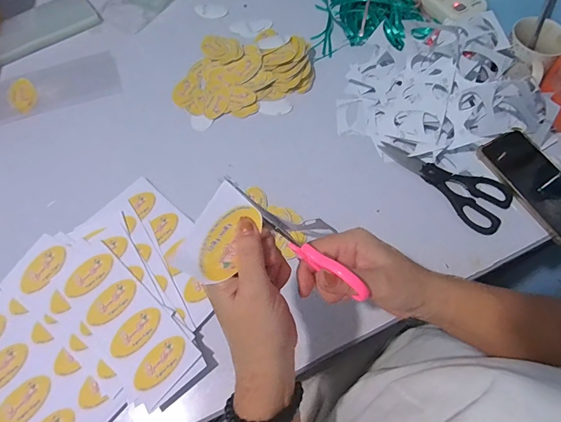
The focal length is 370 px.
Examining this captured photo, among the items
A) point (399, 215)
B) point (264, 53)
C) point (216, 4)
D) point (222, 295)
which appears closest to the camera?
point (222, 295)

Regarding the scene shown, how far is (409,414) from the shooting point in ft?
0.94

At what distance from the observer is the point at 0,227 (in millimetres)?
534

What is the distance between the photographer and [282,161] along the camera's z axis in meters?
0.55

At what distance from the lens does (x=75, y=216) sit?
531mm

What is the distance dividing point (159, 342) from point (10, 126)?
1.477 feet

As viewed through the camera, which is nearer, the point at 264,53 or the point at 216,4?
the point at 264,53

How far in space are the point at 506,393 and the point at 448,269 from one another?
0.24 m

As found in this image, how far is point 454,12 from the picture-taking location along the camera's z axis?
616 millimetres

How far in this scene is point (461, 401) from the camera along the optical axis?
0.854ft

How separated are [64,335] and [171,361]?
0.451 ft

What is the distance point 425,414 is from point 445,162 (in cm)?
34.9

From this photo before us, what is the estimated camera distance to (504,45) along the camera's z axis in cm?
51.0

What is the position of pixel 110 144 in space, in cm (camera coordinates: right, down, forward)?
(-26.3, -10.5, 58.8)

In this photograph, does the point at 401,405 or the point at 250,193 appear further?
the point at 250,193

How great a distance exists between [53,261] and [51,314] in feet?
0.22

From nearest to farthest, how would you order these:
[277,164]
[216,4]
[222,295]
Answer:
1. [222,295]
2. [277,164]
3. [216,4]

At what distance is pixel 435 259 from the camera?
0.47m

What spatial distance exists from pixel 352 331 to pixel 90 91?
22.29 inches

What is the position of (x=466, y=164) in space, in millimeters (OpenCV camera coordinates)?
(272, -67, 514)

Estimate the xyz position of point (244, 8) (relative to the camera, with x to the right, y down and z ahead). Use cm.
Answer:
(-7.0, -39.9, 71.0)

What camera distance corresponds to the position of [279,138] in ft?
1.86

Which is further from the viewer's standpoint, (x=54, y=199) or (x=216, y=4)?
(x=216, y=4)
